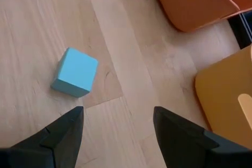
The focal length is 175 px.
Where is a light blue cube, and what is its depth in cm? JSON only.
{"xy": [74, 72], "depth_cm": 14.1}
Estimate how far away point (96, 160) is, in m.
0.159
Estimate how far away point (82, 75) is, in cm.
14.4
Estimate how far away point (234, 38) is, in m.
0.337
